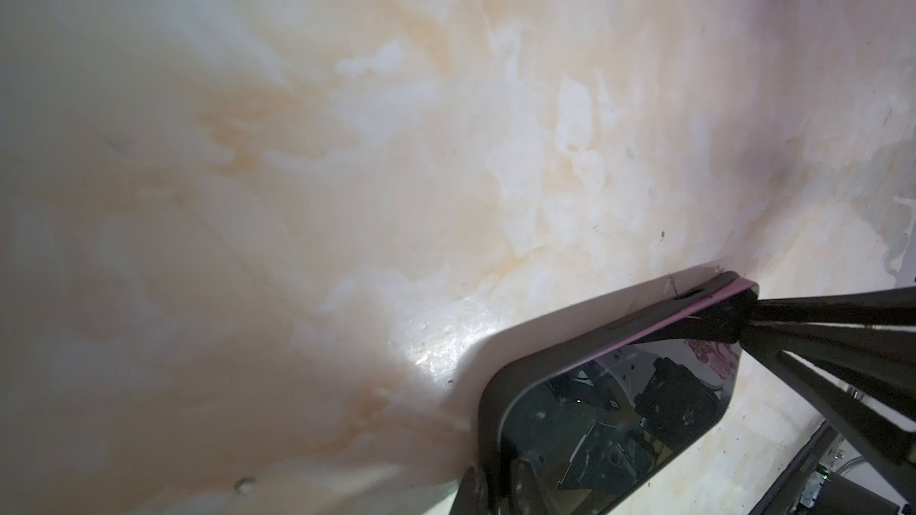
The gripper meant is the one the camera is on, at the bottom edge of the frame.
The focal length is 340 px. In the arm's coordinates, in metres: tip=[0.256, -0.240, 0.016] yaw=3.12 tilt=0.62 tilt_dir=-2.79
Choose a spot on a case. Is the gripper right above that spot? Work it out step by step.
Case: at (490, 403)
Where the gripper would land: (474, 468)
Offset right in the picture ~ 0.002 m
Offset up in the picture ~ 0.022 m
Picture right, in the arm's axes = (cos(yaw), sin(yaw)) = (cos(3.12), sin(3.12)) = (-1.000, 0.022)
Picture up, in the arm's axes = (-sin(yaw), cos(yaw)) = (-0.022, -1.000)
Move = offset right * picture right + offset up * picture up = 0.002 * (-1.000, 0.022) + 0.022 * (-0.022, -1.000) = (-0.002, -0.022) m
Goal = tip + move = (0.256, -0.240) + (-0.002, -0.022) = (0.254, -0.262) m
Length of the move = sqrt((-0.002)**2 + (-0.022)**2) = 0.022 m
Lined up (within 0.02 m)? 0.022 >= 0.02, so no
